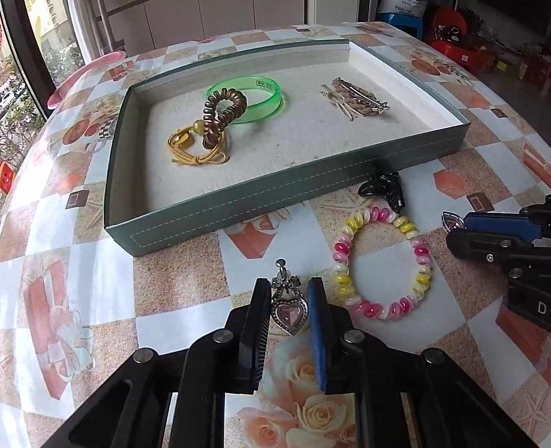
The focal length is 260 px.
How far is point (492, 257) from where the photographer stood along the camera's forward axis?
0.10 m

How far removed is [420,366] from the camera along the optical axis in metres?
0.06

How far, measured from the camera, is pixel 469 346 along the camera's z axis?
112mm

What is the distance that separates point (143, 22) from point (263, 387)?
1.58 m

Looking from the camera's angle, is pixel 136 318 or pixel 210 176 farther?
pixel 210 176

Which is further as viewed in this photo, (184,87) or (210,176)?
(184,87)

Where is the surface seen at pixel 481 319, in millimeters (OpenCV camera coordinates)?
(128, 61, 119)

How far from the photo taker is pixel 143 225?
0.14 metres

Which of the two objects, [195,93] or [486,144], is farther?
[195,93]

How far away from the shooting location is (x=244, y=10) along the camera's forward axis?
3.496ft

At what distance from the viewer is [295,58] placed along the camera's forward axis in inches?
11.22

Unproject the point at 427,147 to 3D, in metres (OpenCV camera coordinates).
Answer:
(0.119, -0.060, 0.175)

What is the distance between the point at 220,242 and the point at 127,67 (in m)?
0.43

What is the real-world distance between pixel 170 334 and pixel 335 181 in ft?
0.46

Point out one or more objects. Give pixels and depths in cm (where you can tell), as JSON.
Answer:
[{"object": "translucent green plastic bangle", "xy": [260, 91]}, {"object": "bead", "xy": [192, 147], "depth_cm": 21.2}, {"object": "patterned round table", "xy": [75, 268], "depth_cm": 15.3}, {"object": "brown spiral hair tie", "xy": [219, 115]}, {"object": "silver bar", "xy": [361, 96], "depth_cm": 22.4}]

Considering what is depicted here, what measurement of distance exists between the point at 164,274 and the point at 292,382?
99mm

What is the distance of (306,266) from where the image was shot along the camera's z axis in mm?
151

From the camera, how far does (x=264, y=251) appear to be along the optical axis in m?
0.16
